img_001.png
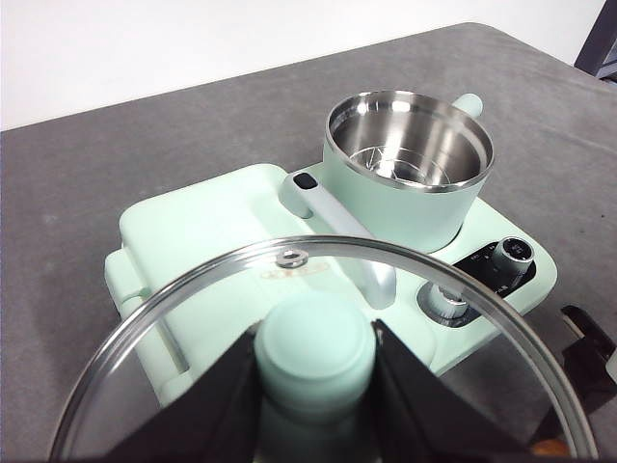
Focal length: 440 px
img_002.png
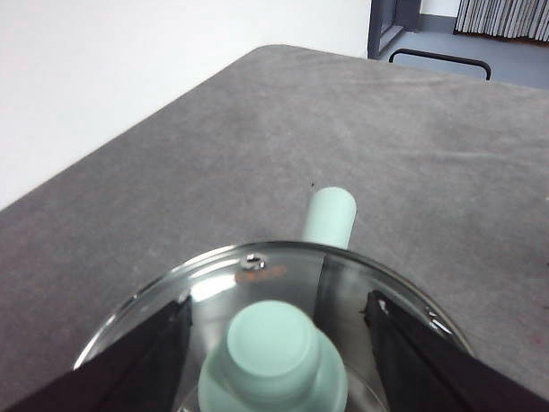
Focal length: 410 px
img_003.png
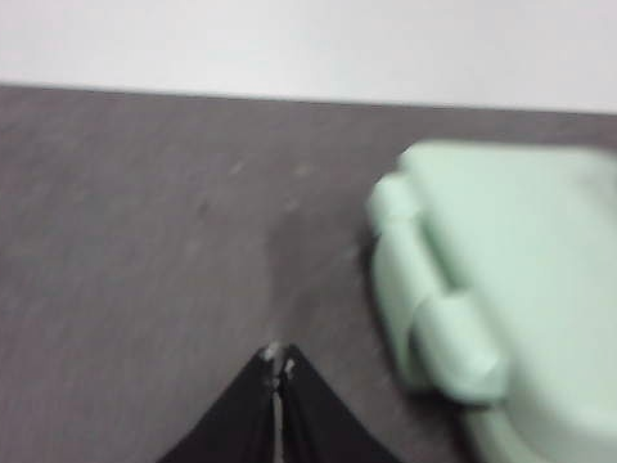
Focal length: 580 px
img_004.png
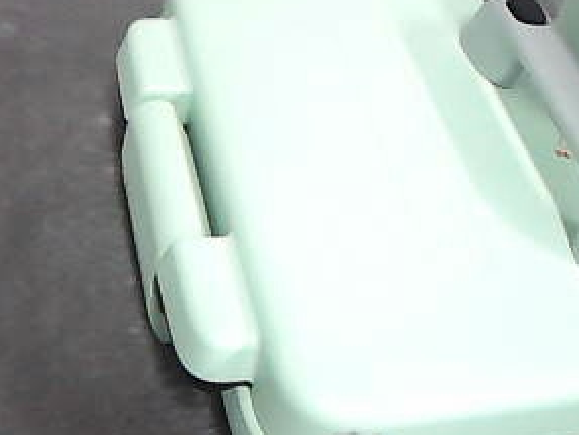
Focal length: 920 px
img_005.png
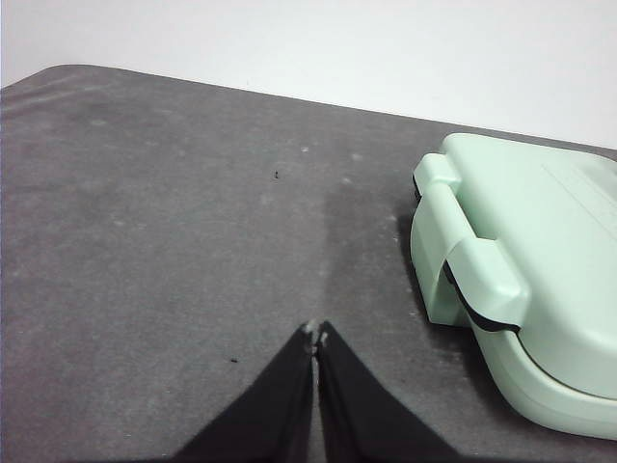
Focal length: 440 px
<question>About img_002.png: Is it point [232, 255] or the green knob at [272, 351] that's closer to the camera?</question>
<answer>the green knob at [272, 351]</answer>
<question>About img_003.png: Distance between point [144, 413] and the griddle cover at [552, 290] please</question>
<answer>21.3 centimeters</answer>
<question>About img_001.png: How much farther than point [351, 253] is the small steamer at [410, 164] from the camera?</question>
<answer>28.7 centimeters</answer>
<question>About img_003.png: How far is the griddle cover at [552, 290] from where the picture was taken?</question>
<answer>28.3 centimeters</answer>
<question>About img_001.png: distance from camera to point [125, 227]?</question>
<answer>37.2 centimeters</answer>
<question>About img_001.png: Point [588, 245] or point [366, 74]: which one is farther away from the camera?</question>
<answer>point [366, 74]</answer>
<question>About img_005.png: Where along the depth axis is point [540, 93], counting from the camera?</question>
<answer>69.0 centimeters</answer>
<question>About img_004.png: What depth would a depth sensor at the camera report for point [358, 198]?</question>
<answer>35.7 centimeters</answer>
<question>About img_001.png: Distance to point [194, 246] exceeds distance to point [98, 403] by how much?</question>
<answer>21.7 centimeters</answer>
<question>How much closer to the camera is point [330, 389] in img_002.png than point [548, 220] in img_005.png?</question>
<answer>13.8 centimeters</answer>
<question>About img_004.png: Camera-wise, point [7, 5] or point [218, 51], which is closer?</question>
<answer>point [218, 51]</answer>
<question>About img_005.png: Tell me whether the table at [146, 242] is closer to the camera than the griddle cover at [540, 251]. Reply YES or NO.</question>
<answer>NO</answer>
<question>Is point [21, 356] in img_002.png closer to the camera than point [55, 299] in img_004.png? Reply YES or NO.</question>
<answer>YES</answer>
